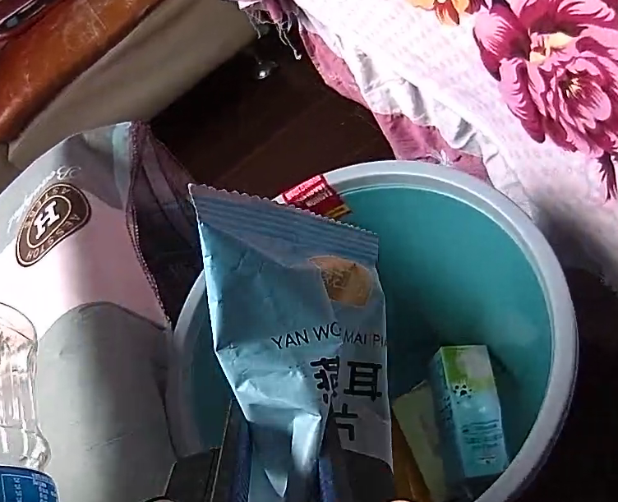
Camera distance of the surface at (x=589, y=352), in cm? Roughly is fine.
Roughly 45 centimeters
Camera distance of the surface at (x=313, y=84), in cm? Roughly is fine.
Roughly 112 centimeters
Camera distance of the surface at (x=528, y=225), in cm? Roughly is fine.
Roughly 25 centimeters
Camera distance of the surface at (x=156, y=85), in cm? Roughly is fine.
Roughly 102 centimeters
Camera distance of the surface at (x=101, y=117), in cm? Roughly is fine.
Roughly 100 centimeters
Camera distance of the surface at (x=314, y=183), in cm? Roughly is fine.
Roughly 32 centimeters
